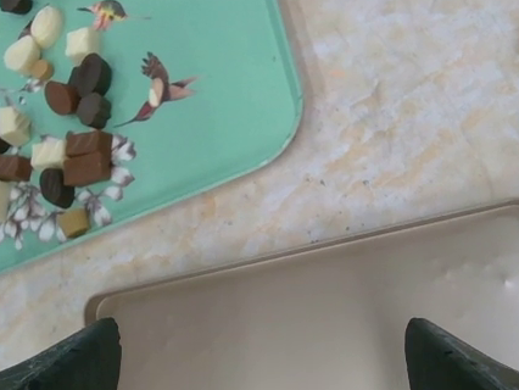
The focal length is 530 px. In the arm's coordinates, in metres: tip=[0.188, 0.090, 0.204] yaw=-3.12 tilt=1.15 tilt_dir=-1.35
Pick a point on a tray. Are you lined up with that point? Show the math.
Tray: pixel (195, 16)
Spot straight below the gripper: (391, 361)
Offset right in the image ~ -0.138 m
Offset up in the image ~ 0.271 m
Image right, in the arm's axes = (cos(yaw), sin(yaw)) = (cos(-3.12), sin(-3.12)) = (-1.000, -0.022)
Image up, in the arm's axes = (-sin(yaw), cos(yaw)) = (0.022, -1.000)
Move = offset right * image right + offset up * image up = -0.138 * (-1.000, -0.022) + 0.271 * (0.022, -1.000) = (0.144, -0.268) m
New position = tip + move = (0.188, 0.090) + (0.144, -0.268) = (0.332, -0.178) m
Length of the move = sqrt(0.144**2 + (-0.268)**2) = 0.304 m
Lined up (within 0.02 m)? 0.304 >= 0.02, so no
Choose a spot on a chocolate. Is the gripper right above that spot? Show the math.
Chocolate: pixel (59, 194)
Spot straight below the gripper: (391, 361)
Offset right in the image ~ -0.253 m
Offset up in the image ~ 0.133 m
Image right, in the arm's axes = (cos(yaw), sin(yaw)) = (cos(-3.12), sin(-3.12)) = (-1.000, -0.022)
Image up, in the arm's axes = (-sin(yaw), cos(yaw)) = (0.022, -1.000)
Move = offset right * image right + offset up * image up = -0.253 * (-1.000, -0.022) + 0.133 * (0.022, -1.000) = (0.256, -0.127) m
New position = tip + move = (0.188, 0.090) + (0.256, -0.127) = (0.444, -0.037) m
Length of the move = sqrt(0.256**2 + (-0.127)**2) = 0.286 m
Lined up (within 0.02 m)? 0.286 >= 0.02, so no
